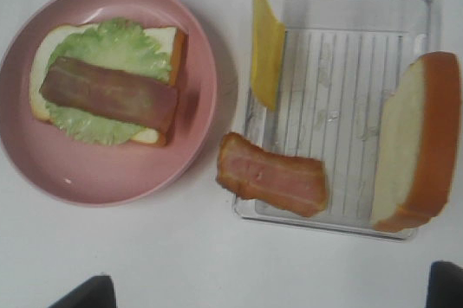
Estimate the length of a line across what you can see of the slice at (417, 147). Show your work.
True size: about 10.2 cm
Opposite edges: (408, 228), (428, 54)
Apparent size = sqrt((428 - 408)^2 + (228 - 54)^2) = 175 px
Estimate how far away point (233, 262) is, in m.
0.371
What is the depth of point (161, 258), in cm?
38.2
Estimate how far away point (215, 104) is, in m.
0.357
